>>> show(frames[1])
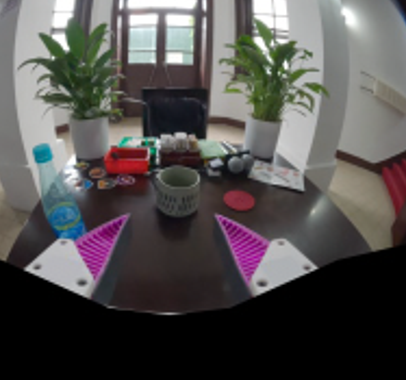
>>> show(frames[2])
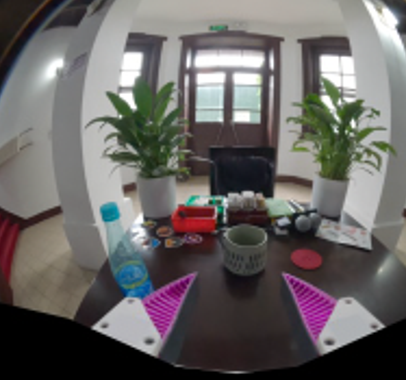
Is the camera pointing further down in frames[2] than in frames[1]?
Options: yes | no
no
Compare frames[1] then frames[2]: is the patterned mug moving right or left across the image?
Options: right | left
right
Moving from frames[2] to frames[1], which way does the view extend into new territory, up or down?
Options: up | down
down
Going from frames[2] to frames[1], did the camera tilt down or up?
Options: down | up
down
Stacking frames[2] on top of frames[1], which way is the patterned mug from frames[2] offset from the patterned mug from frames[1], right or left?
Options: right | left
right
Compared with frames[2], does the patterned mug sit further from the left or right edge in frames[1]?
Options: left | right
right
